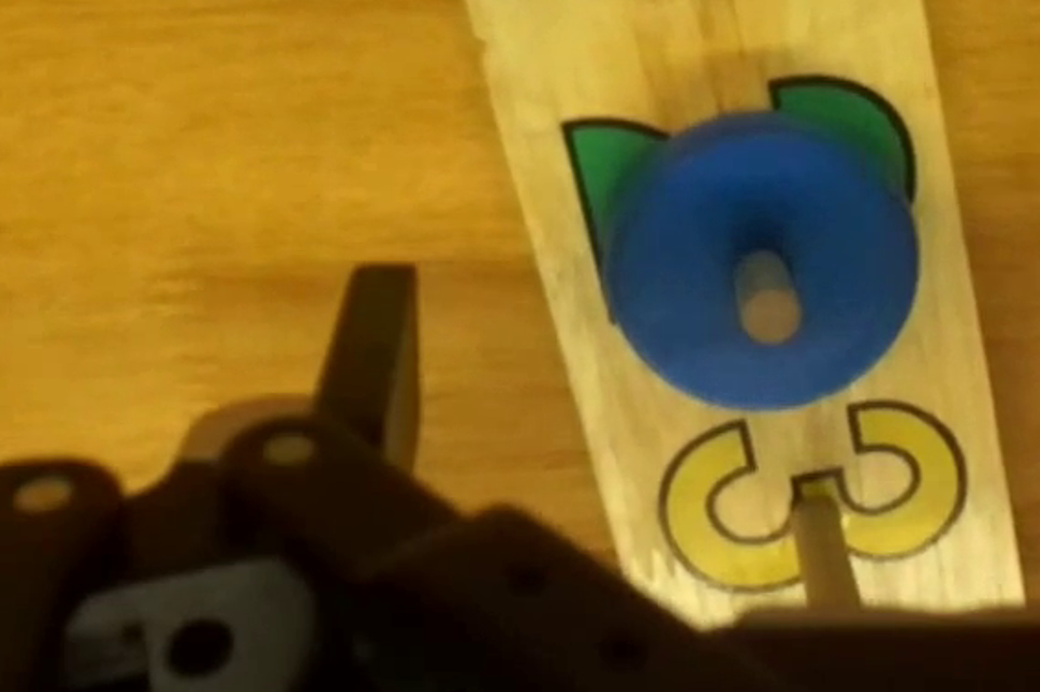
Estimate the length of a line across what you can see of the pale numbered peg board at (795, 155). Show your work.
True span ≈ 5.6 cm
Edges: (524, 209), (942, 126)
Apparent span = √((942 - 524)² + (209 - 126)²) = 426 px
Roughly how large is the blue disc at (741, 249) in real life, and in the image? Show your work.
True span ≈ 3.9 cm
Edges: (648, 166), (870, 364)
Apparent span = √((870 - 648)² + (364 - 166)²) = 297 px
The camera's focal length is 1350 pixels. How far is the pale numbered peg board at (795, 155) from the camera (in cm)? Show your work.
Depth = focal length · true span / apparent span = 1350 · 5.6 / 426 = 17.7 cm
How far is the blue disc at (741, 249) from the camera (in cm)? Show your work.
Depth = focal length · true span / apparent span = 1350 · 3.9 / 297 = 17.7 cm
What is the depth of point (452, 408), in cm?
20.0
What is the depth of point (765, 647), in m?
0.09
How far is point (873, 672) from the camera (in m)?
0.09
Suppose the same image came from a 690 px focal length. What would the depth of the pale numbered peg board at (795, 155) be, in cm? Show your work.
Depth = focal length · true span / apparent span = 690 · 5.6 / 426 = 9.1 cm
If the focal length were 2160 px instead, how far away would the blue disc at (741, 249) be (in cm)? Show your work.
Depth = focal length · true span / apparent span = 2160 · 3.9 / 297 = 28.4 cm
